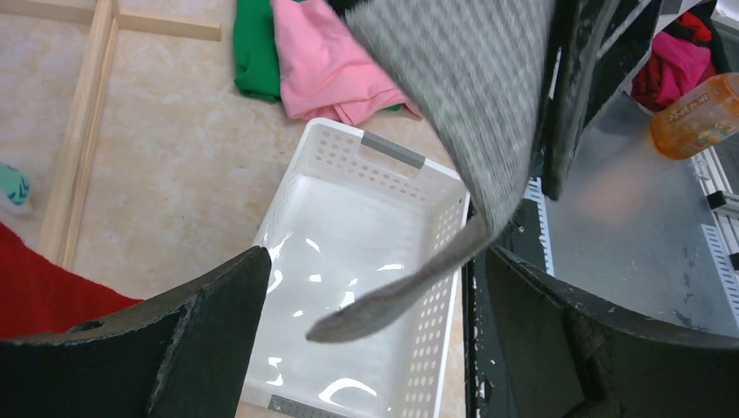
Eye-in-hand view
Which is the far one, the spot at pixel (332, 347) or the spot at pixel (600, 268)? The spot at pixel (600, 268)
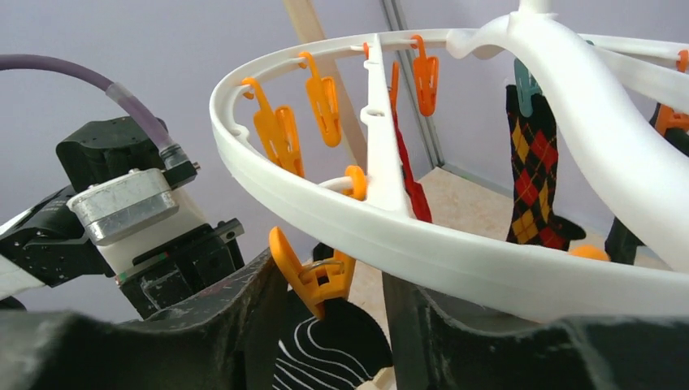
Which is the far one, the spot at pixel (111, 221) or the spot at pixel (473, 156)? The spot at pixel (473, 156)
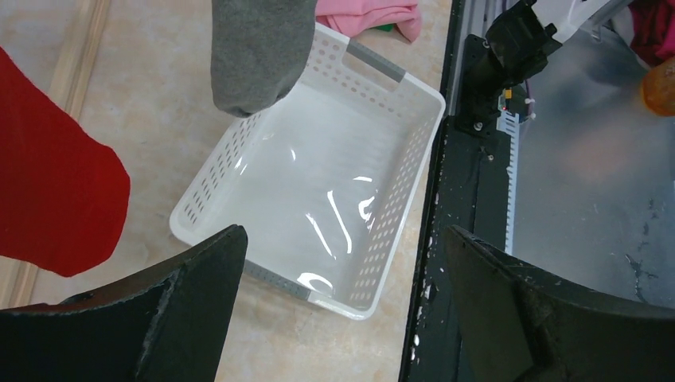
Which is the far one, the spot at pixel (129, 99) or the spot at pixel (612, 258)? The spot at pixel (612, 258)
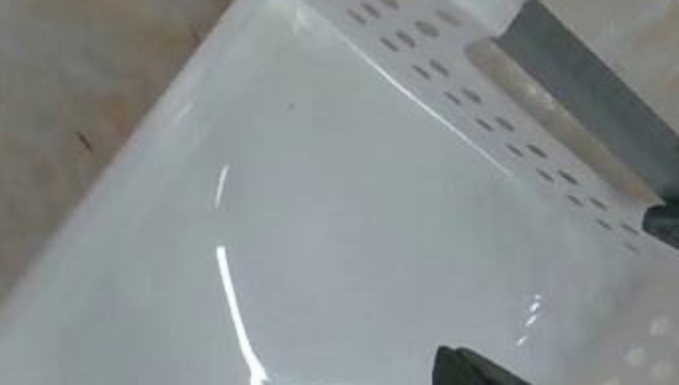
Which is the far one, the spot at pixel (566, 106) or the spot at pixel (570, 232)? The spot at pixel (570, 232)
